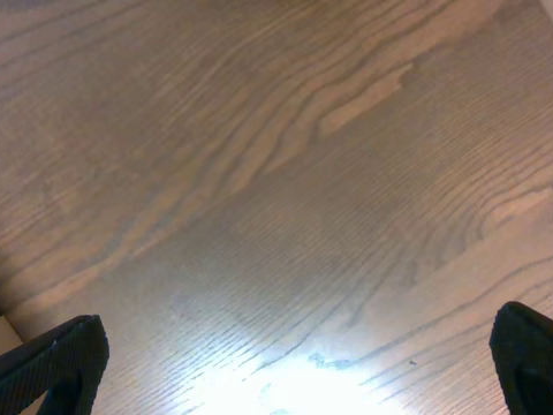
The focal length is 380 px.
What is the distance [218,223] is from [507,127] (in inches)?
12.43

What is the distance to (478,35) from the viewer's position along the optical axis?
0.379m

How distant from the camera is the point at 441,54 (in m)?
0.378

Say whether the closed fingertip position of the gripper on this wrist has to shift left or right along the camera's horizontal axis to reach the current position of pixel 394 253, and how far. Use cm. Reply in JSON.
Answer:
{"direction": "right", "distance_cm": 11.9}

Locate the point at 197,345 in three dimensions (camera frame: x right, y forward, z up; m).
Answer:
(-0.078, 0.373, -0.137)

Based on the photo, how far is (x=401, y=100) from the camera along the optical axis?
14.84 inches

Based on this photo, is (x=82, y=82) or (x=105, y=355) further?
(x=82, y=82)

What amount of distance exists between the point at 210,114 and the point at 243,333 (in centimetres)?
22.0

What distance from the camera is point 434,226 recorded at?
38.2 centimetres

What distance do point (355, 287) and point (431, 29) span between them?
0.904ft

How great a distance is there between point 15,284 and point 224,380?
223 mm

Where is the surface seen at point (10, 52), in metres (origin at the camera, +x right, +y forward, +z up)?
(-0.251, 0.355, 0.147)

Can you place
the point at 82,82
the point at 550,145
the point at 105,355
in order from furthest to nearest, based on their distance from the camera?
the point at 550,145
the point at 82,82
the point at 105,355

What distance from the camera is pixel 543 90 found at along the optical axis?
0.385 meters

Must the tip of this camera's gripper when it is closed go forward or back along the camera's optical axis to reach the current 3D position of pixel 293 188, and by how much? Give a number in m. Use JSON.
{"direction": "forward", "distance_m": 0.279}

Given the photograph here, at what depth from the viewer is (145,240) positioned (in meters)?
0.367

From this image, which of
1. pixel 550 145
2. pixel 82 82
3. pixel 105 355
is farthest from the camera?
pixel 550 145

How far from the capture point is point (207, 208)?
0.370m

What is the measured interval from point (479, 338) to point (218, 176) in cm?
32.0

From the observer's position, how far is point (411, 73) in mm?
377

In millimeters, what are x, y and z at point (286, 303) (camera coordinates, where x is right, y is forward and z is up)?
(10, 377, -97)

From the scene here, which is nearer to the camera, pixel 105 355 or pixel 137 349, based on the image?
pixel 105 355

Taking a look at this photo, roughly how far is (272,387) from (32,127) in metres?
0.346

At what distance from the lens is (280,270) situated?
0.376 meters

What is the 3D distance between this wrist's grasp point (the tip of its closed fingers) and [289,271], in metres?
0.283

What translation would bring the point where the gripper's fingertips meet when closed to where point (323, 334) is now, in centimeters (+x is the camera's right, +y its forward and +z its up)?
(4.6, 28.5, -9.5)
